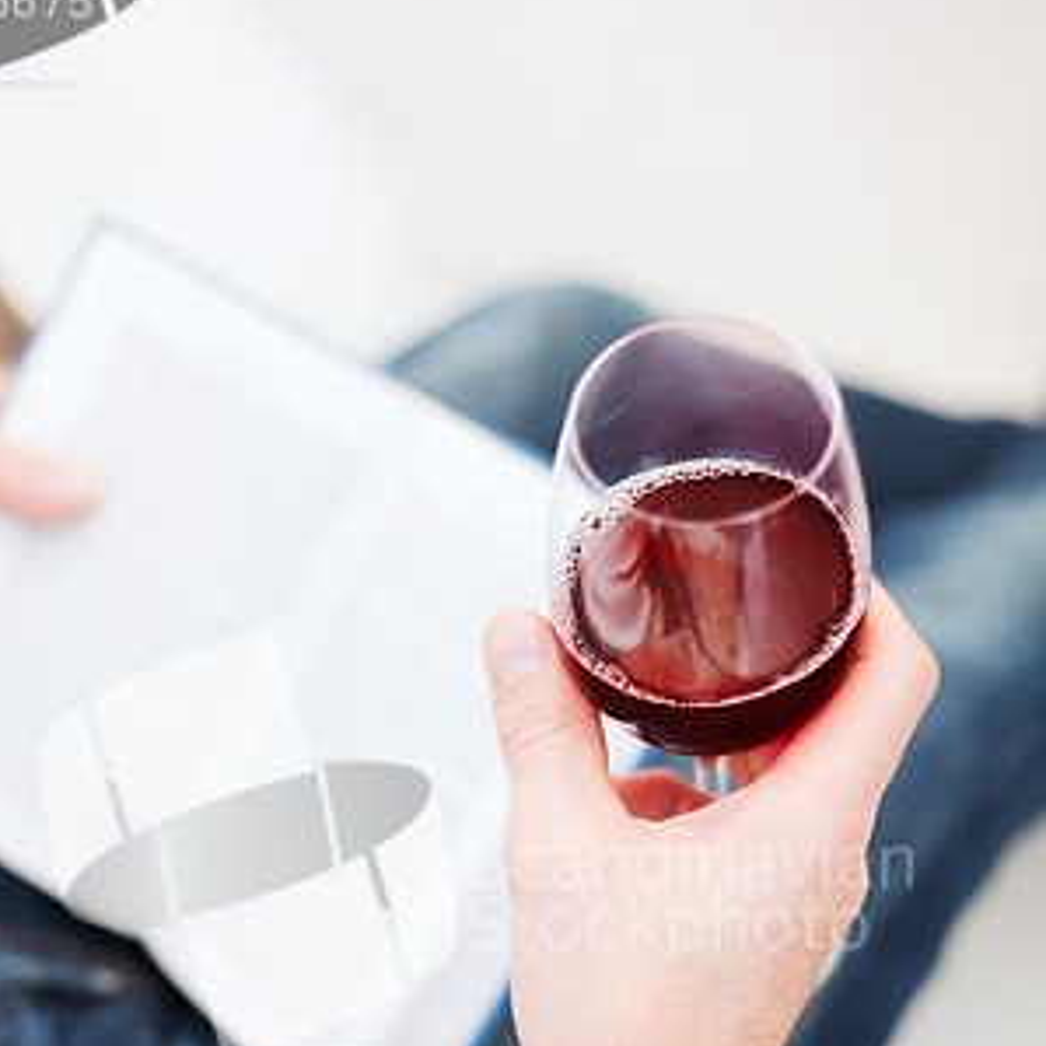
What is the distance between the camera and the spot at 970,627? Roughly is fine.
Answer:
approximately 79 cm
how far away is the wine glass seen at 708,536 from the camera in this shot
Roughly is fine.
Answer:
approximately 59 cm
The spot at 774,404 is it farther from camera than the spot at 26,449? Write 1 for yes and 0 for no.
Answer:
0
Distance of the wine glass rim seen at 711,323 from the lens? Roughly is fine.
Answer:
approximately 62 cm
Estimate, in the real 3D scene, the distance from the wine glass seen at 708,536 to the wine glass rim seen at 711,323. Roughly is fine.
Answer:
approximately 7 cm
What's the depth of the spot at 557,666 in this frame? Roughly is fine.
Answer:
approximately 60 cm
